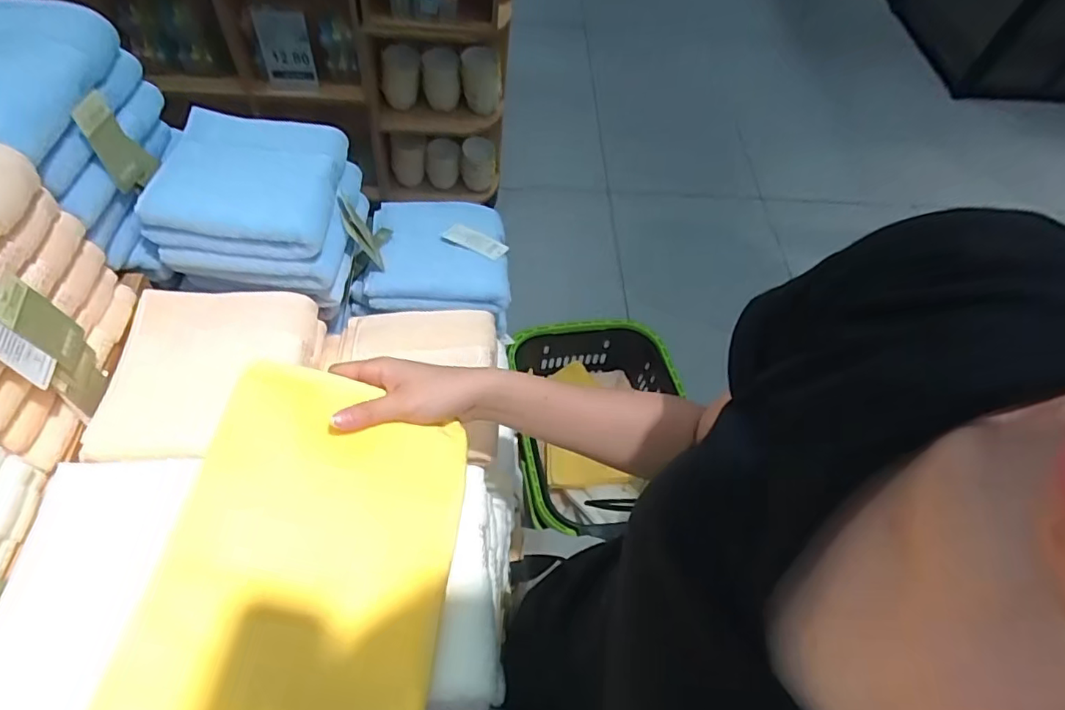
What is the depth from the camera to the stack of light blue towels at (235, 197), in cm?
59.8
